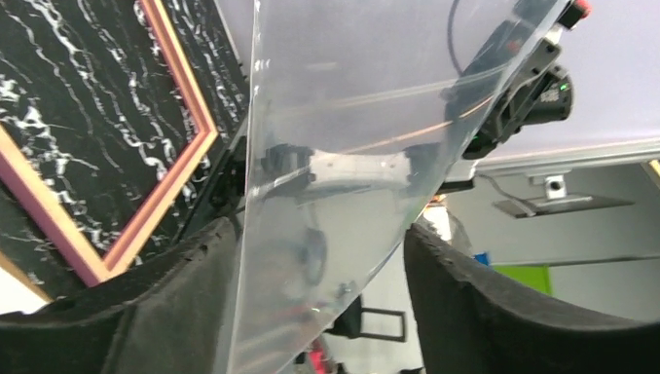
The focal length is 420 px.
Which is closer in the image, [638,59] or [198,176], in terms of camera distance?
[198,176]

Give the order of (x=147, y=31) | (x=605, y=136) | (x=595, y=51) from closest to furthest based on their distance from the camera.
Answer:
(x=147, y=31) → (x=595, y=51) → (x=605, y=136)

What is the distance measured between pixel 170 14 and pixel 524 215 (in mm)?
805

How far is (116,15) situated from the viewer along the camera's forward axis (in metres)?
0.516

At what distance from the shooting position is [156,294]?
0.266 feet

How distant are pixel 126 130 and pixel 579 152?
37.66 inches

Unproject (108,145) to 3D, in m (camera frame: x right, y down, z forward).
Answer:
(-0.258, -0.048, 0.482)

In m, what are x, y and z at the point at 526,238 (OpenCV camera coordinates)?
(1.480, 0.384, 3.202)

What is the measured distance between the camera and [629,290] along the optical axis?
3001 millimetres

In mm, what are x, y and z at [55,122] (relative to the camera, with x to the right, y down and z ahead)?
(-277, -65, 414)

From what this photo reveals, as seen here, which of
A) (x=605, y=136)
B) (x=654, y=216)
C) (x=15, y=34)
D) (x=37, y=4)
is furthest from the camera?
(x=654, y=216)

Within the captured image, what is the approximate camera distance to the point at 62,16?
1.429 feet

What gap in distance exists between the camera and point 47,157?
0.402 m

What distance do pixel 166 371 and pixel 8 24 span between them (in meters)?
0.433

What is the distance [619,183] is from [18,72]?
4091 mm

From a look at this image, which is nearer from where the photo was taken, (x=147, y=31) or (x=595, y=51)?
(x=147, y=31)

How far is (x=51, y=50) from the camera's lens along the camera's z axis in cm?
41.7

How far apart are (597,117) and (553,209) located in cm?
22.9

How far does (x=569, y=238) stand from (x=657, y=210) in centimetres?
78.0

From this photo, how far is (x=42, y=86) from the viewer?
1.327ft

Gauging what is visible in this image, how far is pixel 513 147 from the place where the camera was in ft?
3.332

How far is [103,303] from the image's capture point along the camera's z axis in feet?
0.240

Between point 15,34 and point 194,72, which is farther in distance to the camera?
point 194,72
